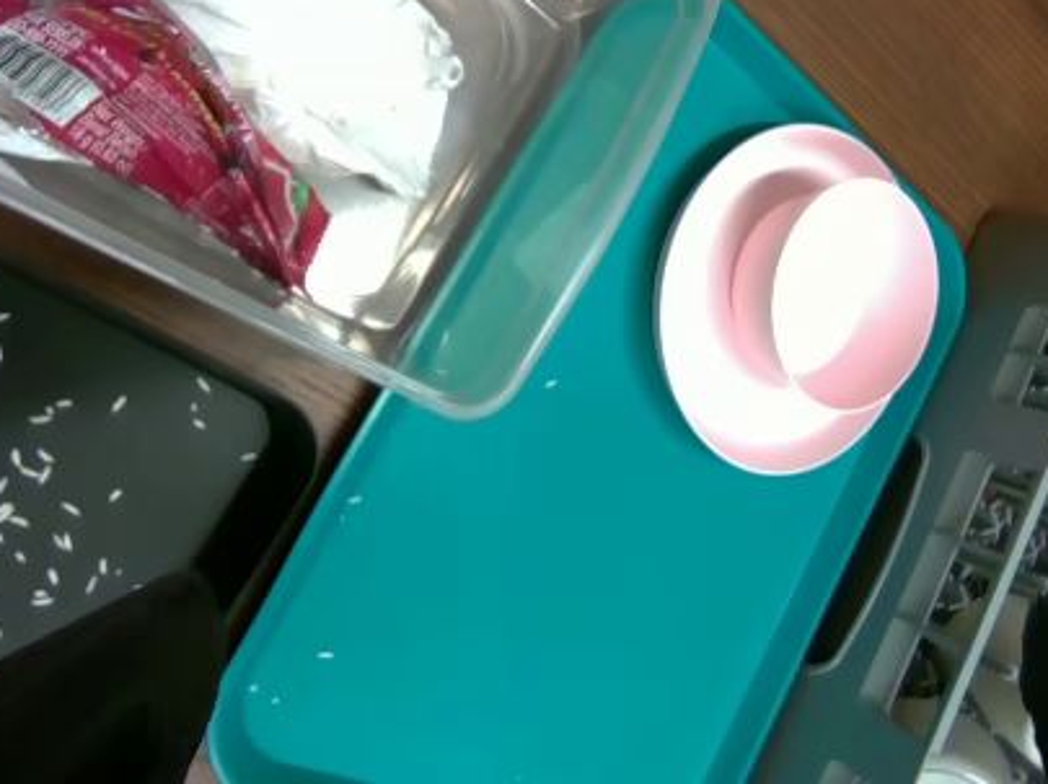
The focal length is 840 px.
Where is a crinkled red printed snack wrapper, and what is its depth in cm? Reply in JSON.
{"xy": [109, 71], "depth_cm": 24.7}
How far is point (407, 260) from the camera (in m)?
0.35
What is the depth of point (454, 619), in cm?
38.5
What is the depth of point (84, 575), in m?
0.30
